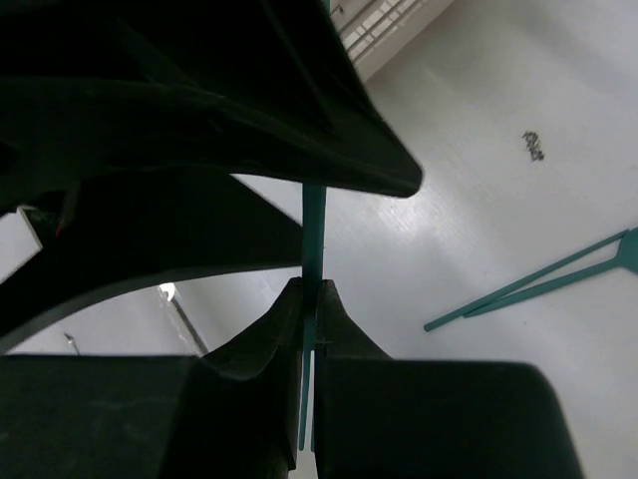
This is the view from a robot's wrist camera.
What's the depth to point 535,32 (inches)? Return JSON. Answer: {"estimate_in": 14.3}
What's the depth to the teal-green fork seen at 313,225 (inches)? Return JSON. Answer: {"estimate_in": 5.4}
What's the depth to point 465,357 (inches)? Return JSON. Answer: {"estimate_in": 13.8}
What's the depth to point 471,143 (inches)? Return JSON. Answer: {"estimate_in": 14.5}
